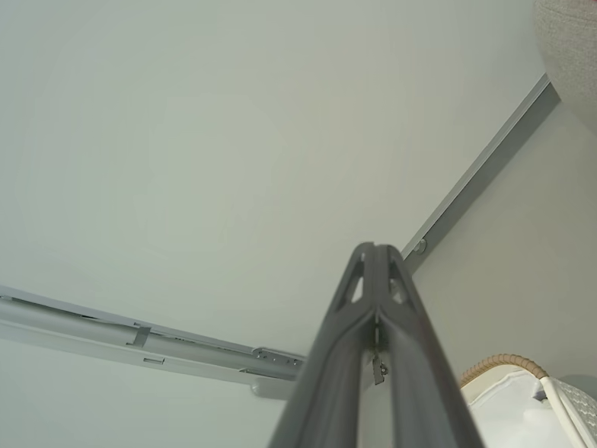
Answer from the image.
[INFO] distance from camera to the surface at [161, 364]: 767 millimetres.
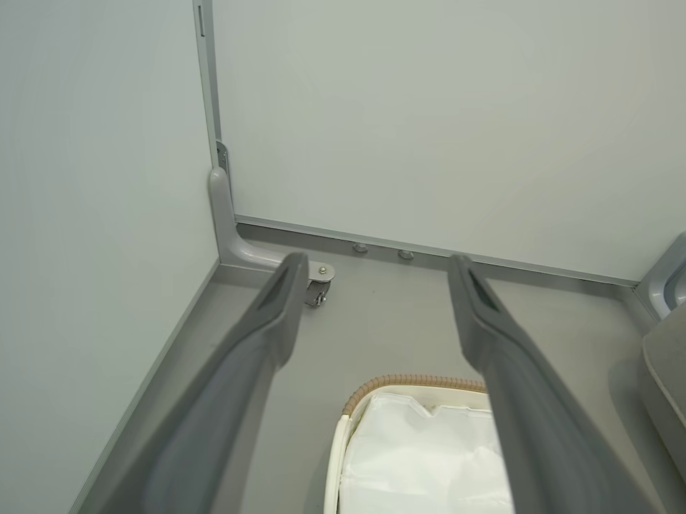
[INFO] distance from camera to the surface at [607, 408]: 584 millimetres.
